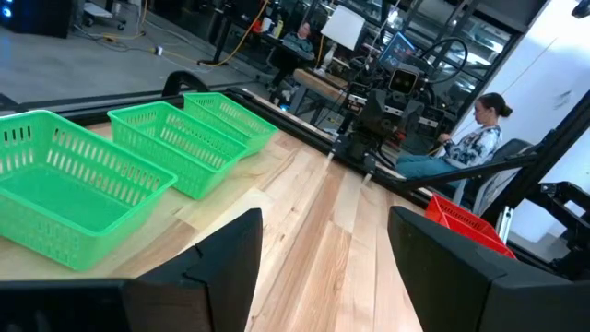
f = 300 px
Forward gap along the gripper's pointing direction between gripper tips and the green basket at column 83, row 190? 18.6 centimetres
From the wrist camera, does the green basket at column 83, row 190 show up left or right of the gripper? left
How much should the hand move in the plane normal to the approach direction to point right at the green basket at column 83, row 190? 23.5 centimetres left, 7.1 centimetres down
